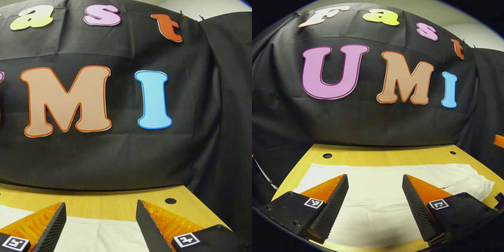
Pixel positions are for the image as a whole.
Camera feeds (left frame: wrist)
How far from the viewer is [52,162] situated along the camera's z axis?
494 millimetres

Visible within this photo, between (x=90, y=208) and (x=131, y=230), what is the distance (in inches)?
6.88

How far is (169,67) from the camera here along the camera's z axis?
586mm

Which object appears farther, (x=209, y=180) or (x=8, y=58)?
(x=209, y=180)

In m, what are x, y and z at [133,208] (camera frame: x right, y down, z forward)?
(0.037, 0.316, 0.442)

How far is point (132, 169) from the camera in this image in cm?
54.6

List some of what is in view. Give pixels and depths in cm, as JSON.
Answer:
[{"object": "desk", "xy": [98, 203], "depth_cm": 46.3}]

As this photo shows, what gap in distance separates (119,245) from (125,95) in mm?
535

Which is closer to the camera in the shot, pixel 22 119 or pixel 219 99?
pixel 22 119

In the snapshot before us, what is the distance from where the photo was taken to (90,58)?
0.497 meters

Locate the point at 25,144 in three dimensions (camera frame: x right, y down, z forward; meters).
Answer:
(-0.369, 0.070, 0.462)

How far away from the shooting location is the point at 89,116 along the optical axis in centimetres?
50.4

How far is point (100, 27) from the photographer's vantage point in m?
0.504

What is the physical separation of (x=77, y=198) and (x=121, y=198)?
0.547 ft

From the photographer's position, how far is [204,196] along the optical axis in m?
0.623

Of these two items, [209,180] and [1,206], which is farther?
[209,180]

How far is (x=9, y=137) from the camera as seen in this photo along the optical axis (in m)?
0.443

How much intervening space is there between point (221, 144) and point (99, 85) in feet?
1.988
